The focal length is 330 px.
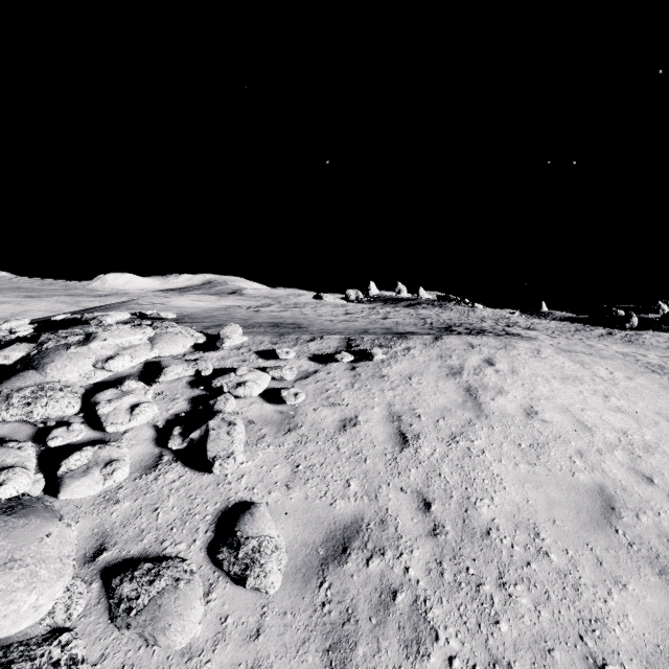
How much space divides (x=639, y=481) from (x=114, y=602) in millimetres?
7659

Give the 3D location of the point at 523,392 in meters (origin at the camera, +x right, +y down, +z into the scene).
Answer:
(4.61, 1.42, 8.17)

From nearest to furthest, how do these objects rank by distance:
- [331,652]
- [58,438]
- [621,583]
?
[331,652] < [621,583] < [58,438]

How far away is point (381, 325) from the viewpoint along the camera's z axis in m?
19.2

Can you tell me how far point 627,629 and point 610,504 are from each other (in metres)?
2.03

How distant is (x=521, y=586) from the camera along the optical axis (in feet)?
12.4

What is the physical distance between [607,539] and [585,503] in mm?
620

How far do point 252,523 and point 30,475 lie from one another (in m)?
3.14

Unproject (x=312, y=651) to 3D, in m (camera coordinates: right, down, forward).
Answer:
(-0.21, 2.98, 3.15)

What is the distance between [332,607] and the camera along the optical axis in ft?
11.5

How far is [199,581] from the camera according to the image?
358cm

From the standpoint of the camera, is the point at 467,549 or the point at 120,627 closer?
the point at 120,627

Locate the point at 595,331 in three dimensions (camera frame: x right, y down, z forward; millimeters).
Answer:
(23744, -238, 30453)

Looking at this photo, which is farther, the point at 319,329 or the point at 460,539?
the point at 319,329

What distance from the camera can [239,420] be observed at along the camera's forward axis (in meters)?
5.99

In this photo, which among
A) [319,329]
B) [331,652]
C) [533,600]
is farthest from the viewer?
[319,329]

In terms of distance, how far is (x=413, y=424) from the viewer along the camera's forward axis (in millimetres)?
6516

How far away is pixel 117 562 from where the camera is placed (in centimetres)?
376

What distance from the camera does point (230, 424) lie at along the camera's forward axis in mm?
5543

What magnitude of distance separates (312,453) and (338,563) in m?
1.87

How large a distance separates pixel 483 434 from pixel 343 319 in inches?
628

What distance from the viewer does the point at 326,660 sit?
3.10 metres

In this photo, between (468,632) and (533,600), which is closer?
(468,632)
